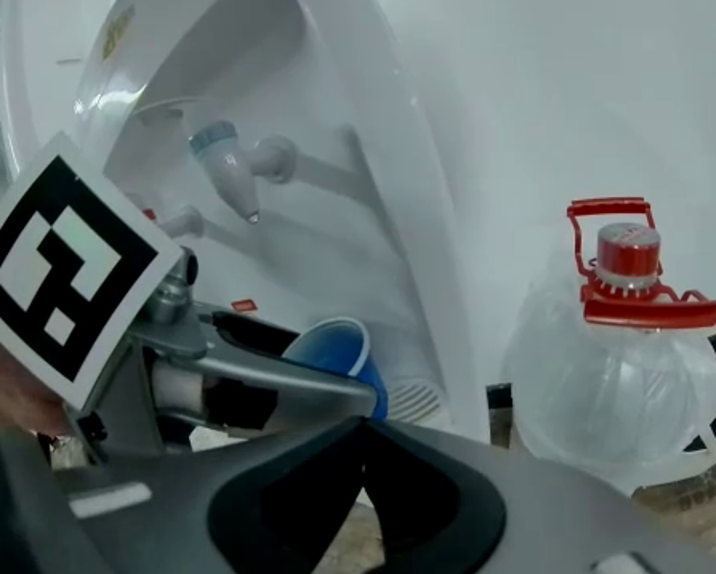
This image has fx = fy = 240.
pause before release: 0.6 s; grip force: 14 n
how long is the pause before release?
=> 0.6 s
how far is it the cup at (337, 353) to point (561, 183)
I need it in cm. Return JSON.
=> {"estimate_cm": 38.5}
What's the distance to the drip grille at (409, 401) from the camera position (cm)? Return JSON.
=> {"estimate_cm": 19.0}
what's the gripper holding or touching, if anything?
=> looks like a blue cup
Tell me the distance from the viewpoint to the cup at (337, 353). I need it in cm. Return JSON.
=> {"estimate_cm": 18.3}
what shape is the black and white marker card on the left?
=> it's a flat square.
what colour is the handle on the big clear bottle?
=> red
